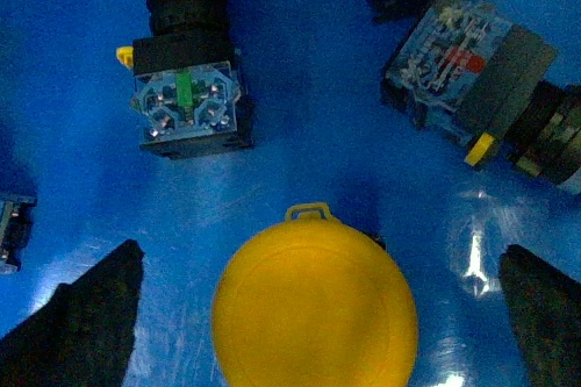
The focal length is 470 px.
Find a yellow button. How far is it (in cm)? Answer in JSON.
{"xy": [316, 330], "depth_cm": 8.0}
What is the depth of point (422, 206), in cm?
15.1
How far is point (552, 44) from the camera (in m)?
0.154
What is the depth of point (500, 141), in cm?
12.8
